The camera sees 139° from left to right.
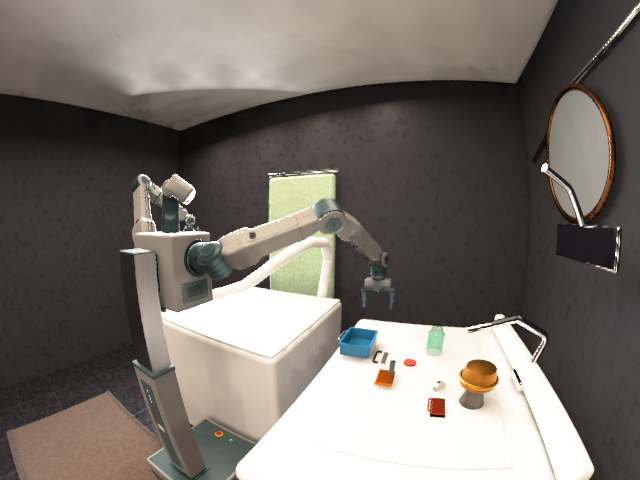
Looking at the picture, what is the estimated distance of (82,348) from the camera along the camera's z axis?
5.955 ft

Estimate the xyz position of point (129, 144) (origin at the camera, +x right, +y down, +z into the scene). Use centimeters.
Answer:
(-221.1, -110.9, 235.4)

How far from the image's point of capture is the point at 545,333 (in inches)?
25.08

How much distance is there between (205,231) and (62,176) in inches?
71.23

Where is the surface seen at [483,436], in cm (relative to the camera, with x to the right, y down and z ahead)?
(45.6, 54.8, 48.7)

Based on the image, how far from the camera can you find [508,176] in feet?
5.502

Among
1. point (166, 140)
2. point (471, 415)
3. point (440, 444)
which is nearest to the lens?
point (440, 444)

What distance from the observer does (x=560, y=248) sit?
739 mm

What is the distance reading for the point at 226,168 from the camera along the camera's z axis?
2729 mm

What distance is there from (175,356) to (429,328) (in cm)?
151.6

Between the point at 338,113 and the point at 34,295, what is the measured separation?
3.408m

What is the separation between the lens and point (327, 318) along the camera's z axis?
1641 millimetres

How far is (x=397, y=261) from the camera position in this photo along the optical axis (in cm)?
209.5

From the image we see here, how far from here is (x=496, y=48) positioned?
1180 millimetres

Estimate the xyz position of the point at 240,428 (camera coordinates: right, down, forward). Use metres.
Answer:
(-0.456, 1.080, 1.190)

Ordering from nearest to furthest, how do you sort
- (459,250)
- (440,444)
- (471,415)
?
(440,444), (471,415), (459,250)

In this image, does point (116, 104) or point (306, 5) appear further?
point (116, 104)

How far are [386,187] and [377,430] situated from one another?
5.969ft

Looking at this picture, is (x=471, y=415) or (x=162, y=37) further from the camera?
(x=162, y=37)

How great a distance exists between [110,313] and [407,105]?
3.674 m

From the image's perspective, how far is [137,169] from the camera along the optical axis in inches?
98.90

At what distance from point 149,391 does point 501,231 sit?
240.7 centimetres
